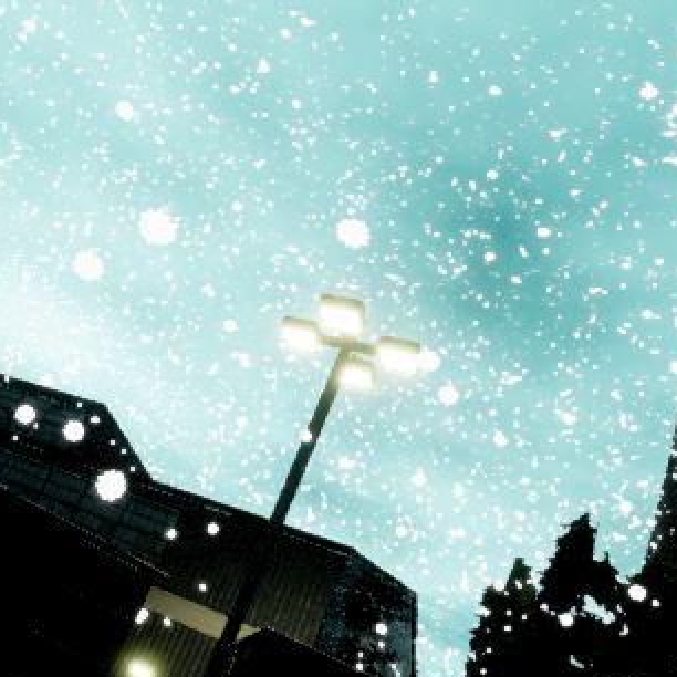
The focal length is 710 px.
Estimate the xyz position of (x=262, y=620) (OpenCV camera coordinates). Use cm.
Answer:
(-162, 586, 1433)

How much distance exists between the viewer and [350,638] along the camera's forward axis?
1719cm

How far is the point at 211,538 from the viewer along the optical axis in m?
15.5

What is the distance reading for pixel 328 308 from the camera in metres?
11.5

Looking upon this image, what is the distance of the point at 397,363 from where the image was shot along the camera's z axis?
1219 centimetres

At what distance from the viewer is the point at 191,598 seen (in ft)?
48.4

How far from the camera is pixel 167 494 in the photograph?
16.2 metres

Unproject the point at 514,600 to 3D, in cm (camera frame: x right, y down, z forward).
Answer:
(683, 1052, 2907)

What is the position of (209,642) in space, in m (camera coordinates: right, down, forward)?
(-2.72, 6.33, 14.18)

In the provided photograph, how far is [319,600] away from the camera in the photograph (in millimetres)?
14438

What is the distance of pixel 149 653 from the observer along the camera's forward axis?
14.2 m

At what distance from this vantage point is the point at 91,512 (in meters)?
16.4
